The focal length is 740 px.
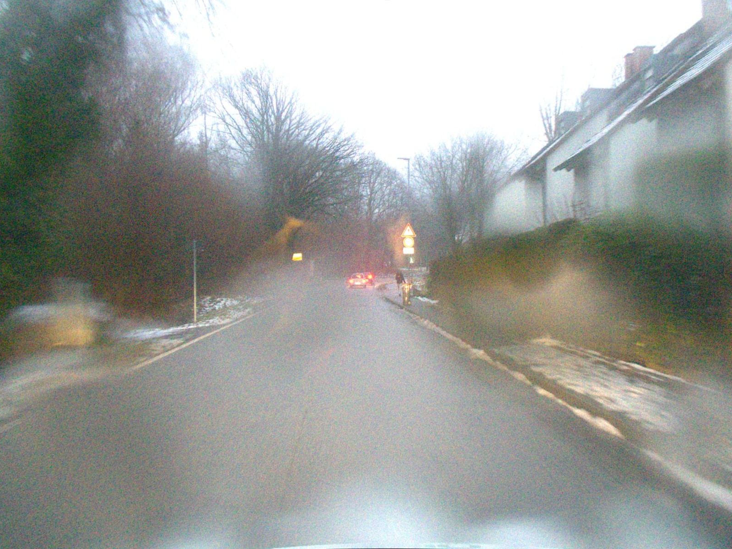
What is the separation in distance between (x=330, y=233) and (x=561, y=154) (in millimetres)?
42017

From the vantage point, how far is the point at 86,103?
15.2 m

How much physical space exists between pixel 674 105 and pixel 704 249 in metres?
8.60

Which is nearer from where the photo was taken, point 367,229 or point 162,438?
point 162,438

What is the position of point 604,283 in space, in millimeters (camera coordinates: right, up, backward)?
(3972, -147, -12228)

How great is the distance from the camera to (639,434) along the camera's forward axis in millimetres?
6857

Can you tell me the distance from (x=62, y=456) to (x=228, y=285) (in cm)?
3651

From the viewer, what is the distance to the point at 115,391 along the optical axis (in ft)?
32.3

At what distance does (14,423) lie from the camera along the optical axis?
7.80 m

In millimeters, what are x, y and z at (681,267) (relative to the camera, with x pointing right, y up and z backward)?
(4060, 89, -9389)

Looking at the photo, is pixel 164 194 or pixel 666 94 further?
pixel 164 194

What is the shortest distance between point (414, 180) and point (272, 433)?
3636 cm

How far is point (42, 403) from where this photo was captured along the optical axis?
29.3 feet

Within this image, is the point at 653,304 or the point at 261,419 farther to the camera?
the point at 653,304

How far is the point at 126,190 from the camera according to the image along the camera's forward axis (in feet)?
83.9

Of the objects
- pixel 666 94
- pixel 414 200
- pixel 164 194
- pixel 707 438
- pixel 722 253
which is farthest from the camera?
pixel 414 200

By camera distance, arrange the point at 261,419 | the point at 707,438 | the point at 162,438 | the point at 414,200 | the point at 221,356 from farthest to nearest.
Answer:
1. the point at 414,200
2. the point at 221,356
3. the point at 261,419
4. the point at 162,438
5. the point at 707,438

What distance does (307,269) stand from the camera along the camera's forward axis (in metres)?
67.8

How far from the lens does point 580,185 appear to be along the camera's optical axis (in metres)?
23.6

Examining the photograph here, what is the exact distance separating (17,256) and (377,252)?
29589 mm

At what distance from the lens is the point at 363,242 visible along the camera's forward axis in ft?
141

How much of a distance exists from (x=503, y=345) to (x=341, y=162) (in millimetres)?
46210

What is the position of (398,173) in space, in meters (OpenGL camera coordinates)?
(2.11, 6.27, -48.06)
